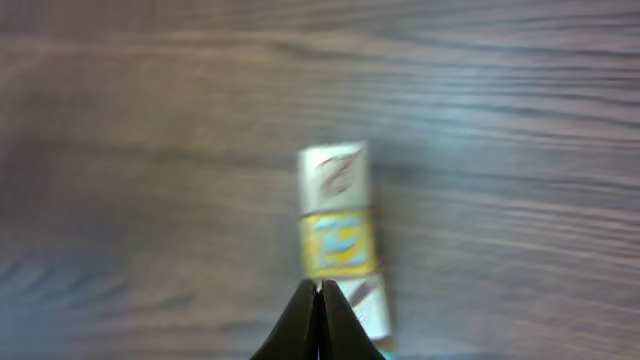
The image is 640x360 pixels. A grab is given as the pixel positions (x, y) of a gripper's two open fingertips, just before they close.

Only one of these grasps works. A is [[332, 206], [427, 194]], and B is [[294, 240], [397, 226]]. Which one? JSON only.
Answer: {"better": "B", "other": "finger_hits_object"}

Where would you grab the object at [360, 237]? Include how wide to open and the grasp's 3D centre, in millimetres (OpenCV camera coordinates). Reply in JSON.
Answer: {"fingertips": [[295, 239], [396, 231]], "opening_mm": 55, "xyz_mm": [14, 30, 174]}

